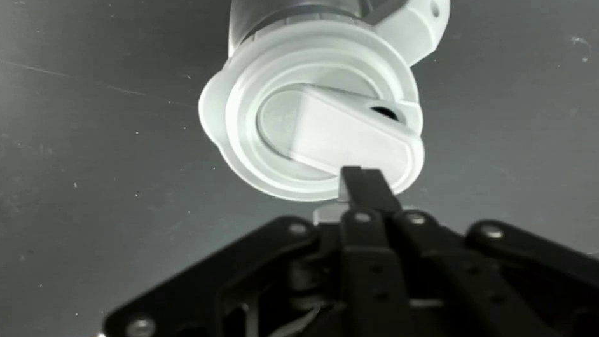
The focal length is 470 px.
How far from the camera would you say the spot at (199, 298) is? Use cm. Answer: Looks like 9.5 cm.
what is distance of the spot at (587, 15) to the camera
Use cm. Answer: 42.0 cm or so.
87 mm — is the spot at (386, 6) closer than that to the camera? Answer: No.
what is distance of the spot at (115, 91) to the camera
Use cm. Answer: About 44.0 cm from the camera.
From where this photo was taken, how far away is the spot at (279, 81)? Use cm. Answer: Somewhere near 18.1 cm.
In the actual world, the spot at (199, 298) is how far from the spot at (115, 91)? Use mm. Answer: I'd say 393 mm.
